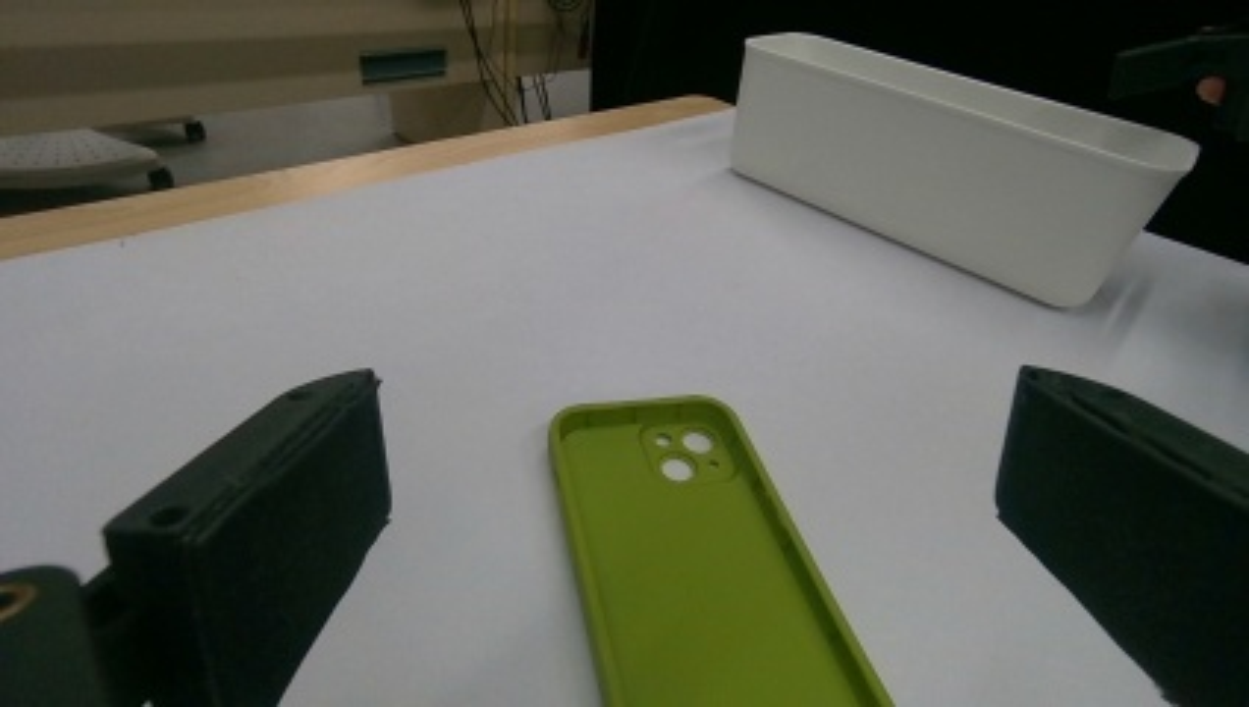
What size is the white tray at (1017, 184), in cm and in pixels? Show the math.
Physical span ≈ 25.7 cm
Edges: (738, 116), (1141, 227)
Apparent span = √((1141 - 738)² + (227 - 116)²) = 418 px
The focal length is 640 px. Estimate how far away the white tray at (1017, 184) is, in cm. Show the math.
Distance from the camera = focal length × physical span / apparent span = 640 × 25.7 / 418 = 39.3 cm
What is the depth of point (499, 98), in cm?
166.1
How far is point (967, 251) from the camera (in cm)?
40.3
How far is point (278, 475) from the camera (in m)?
0.065
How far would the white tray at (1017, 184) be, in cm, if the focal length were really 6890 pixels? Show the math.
Distance from the camera = focal length × physical span / apparent span = 6890 × 25.7 / 418 = 423.6 cm
